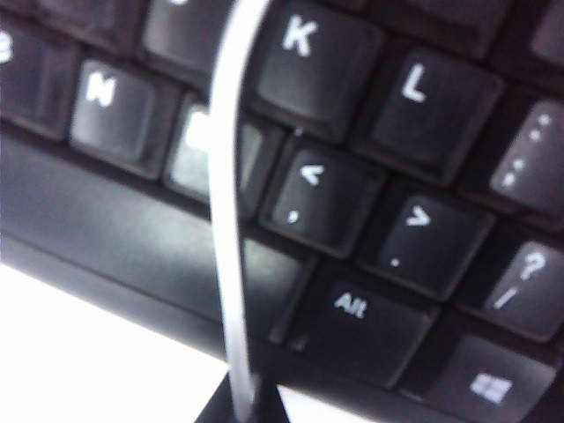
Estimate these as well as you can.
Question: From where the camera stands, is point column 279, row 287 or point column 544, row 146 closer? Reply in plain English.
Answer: point column 544, row 146

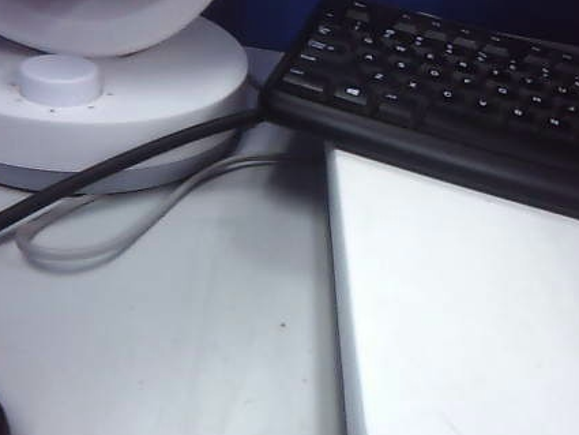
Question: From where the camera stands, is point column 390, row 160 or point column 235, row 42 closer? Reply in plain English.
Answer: point column 390, row 160

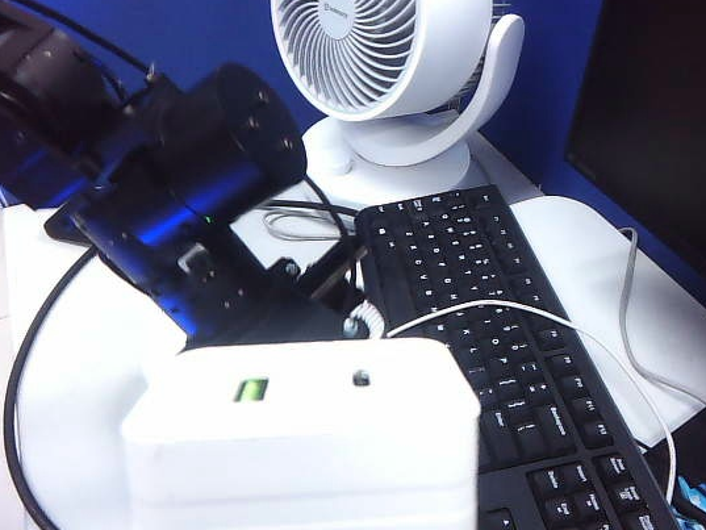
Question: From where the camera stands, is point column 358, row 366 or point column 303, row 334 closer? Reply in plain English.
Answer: point column 358, row 366

